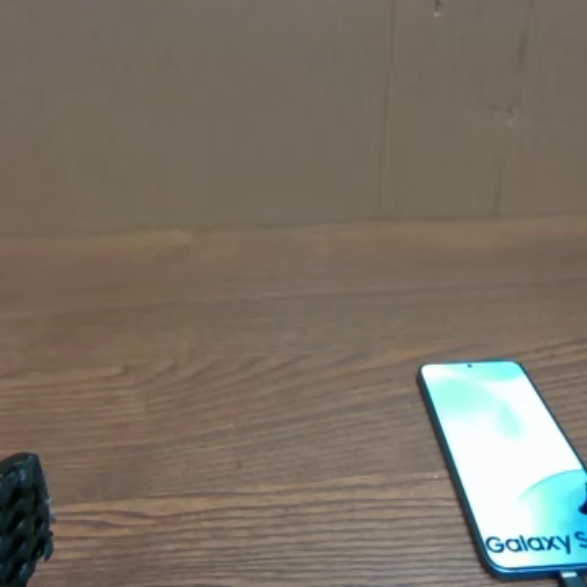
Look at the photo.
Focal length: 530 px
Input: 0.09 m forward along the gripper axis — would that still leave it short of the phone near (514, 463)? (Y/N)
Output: Y.
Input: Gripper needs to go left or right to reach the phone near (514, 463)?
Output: right
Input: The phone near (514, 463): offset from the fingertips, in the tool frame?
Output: Right by 0.119 m, down by 0.148 m and forward by 0.159 m.
